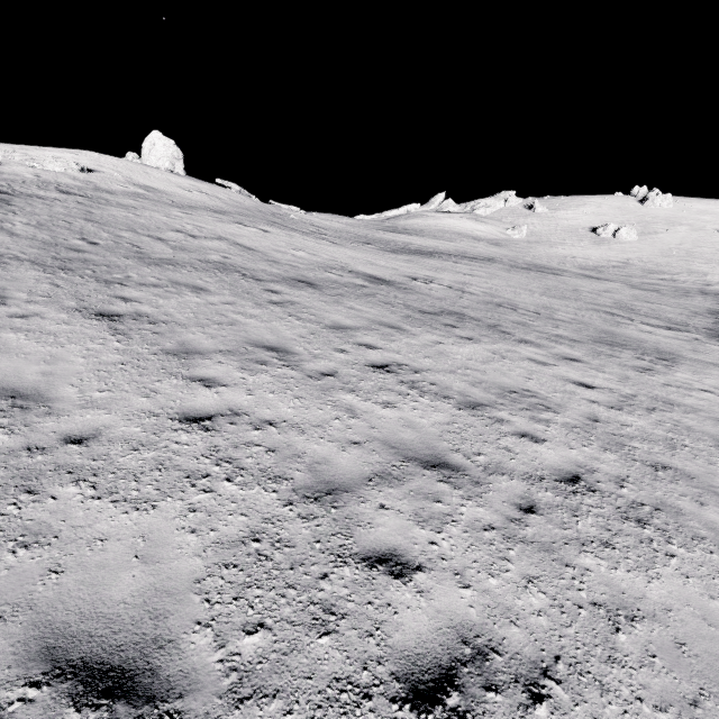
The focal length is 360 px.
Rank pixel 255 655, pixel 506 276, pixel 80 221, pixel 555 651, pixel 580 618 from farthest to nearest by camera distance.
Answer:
pixel 506 276 > pixel 80 221 > pixel 580 618 > pixel 555 651 > pixel 255 655

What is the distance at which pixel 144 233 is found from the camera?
47.8 ft

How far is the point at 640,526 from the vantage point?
16.6ft

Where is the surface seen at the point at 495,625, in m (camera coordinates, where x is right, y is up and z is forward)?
(1.28, -2.50, 3.38)

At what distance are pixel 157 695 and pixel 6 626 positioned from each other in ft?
4.19

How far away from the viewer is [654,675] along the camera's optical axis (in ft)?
10.6

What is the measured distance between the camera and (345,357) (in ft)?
26.8

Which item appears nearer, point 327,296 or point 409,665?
point 409,665

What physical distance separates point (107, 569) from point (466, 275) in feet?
70.8

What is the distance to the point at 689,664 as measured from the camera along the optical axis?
3.39 m

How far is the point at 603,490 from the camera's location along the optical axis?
5652 millimetres

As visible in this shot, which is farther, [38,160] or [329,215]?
[329,215]

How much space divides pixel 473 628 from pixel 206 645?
7.58ft

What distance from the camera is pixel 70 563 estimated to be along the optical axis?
10.2ft

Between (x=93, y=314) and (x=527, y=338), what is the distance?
40.3ft

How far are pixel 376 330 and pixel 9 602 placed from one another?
8.48m

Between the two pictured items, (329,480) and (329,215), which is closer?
(329,480)

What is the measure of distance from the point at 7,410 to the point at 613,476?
899cm

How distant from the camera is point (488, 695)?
285 cm

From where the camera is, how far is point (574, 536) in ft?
15.2

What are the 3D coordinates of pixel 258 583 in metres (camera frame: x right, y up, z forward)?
(-0.92, -2.06, 3.30)

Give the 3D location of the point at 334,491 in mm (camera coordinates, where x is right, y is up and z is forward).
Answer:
(-318, -1661, 4523)

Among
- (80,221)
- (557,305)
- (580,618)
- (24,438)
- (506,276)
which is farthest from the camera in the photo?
(506,276)
